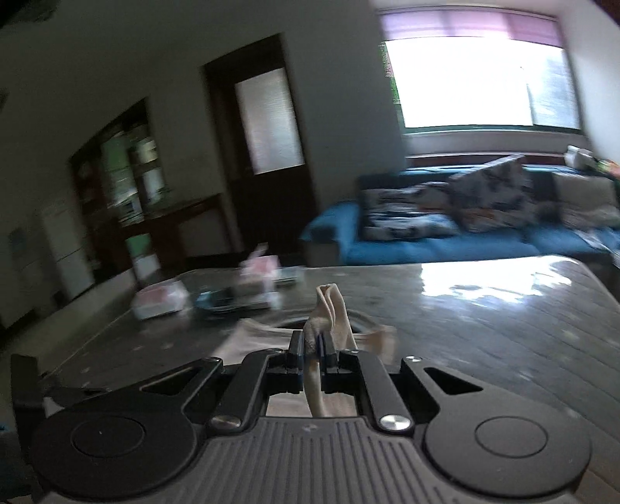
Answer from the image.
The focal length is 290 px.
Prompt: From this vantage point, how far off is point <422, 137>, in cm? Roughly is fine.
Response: 237

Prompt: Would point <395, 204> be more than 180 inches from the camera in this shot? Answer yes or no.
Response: no

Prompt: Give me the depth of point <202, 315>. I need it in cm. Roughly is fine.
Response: 62

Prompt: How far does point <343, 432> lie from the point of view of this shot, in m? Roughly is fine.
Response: 0.05

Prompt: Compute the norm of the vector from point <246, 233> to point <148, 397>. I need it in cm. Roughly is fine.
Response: 287

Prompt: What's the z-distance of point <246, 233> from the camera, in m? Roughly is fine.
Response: 2.84

